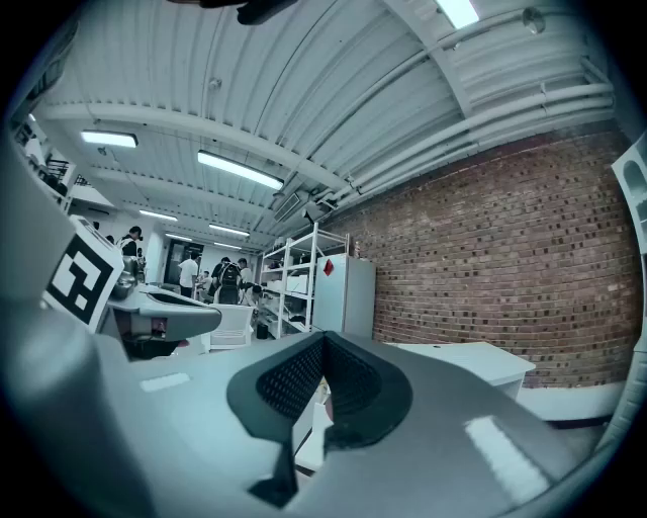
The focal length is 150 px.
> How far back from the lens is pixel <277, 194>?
About 2025mm
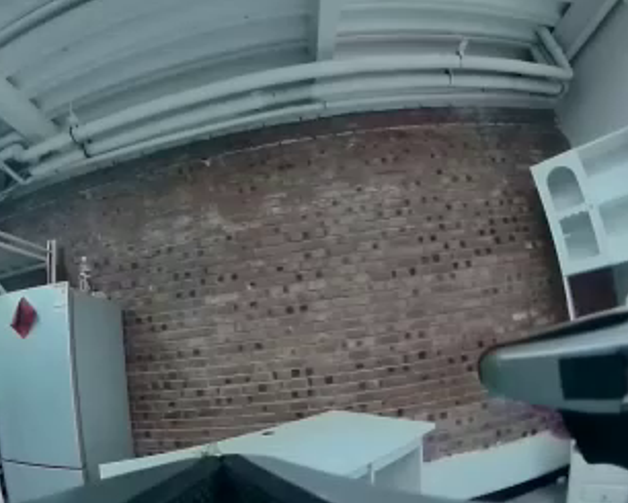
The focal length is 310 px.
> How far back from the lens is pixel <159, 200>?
About 1669mm
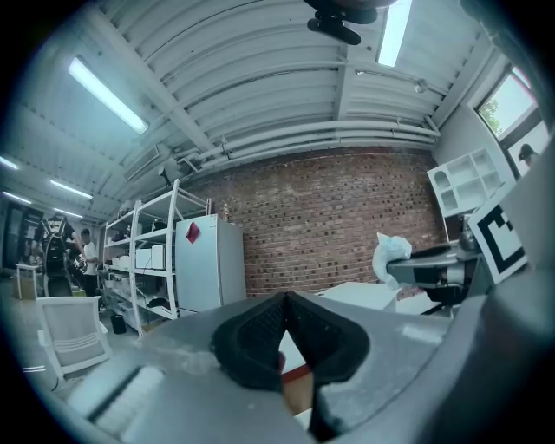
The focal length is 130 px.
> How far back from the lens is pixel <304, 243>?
About 1368mm
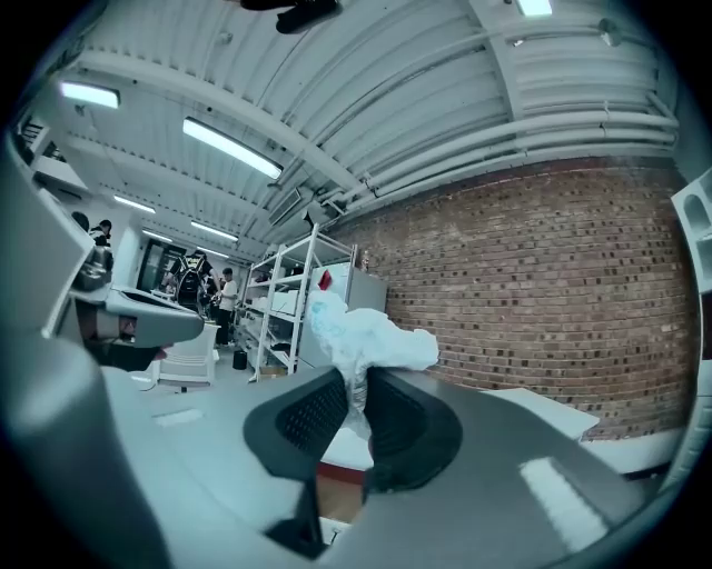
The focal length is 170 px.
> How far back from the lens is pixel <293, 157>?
About 1579mm
